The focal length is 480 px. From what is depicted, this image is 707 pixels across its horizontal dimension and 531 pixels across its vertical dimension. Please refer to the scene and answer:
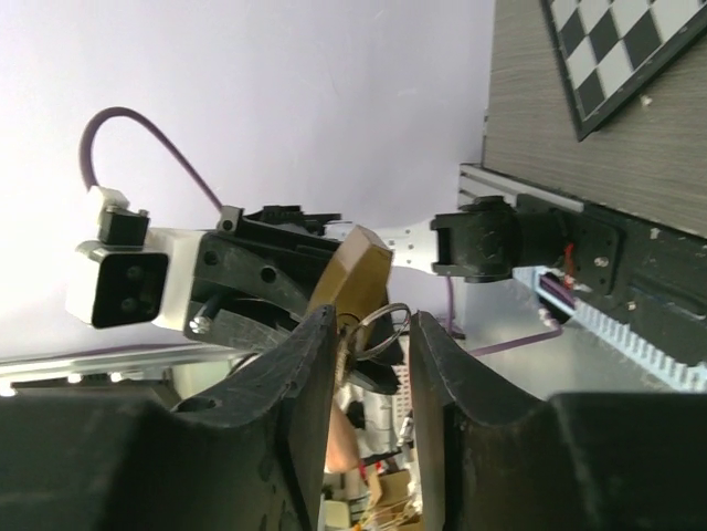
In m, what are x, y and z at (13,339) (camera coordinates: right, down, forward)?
(-0.529, 0.115, 0.769)

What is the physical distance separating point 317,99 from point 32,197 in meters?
0.44

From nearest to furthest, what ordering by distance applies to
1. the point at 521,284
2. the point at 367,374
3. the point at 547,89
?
the point at 367,374 < the point at 547,89 < the point at 521,284

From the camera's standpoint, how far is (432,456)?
0.09 metres

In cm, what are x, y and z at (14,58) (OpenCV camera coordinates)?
(-44.8, -27.5, 65.5)

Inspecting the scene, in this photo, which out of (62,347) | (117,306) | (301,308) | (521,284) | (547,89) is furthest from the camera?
(62,347)

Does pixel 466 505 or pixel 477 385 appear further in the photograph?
pixel 477 385

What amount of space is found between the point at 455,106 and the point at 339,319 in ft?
2.27

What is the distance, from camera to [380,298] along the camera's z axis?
0.16 metres

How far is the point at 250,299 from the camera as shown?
0.25 m

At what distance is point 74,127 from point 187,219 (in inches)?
7.63

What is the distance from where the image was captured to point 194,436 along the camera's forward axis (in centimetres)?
4.5

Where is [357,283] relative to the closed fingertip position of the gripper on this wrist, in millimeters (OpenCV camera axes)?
(-4, -11, 9)

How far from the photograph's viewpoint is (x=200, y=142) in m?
0.72

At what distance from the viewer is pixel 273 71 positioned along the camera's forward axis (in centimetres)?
71.1

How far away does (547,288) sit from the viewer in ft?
1.88

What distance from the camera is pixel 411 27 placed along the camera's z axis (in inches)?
28.46

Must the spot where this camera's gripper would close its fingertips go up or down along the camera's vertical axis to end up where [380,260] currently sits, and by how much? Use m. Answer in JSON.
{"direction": "up", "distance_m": 0.019}

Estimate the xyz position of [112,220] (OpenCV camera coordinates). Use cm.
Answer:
(-12.2, -2.3, 24.9)

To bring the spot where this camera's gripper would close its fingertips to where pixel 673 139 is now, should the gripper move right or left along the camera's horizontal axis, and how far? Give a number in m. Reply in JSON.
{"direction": "right", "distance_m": 0.256}

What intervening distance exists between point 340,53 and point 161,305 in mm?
567

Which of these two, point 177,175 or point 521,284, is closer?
point 521,284

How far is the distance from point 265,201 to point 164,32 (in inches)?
10.65

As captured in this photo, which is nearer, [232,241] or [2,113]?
[232,241]

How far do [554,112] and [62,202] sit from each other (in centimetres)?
68.6

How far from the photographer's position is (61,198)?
2.357 ft

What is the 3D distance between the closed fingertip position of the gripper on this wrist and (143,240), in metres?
0.17
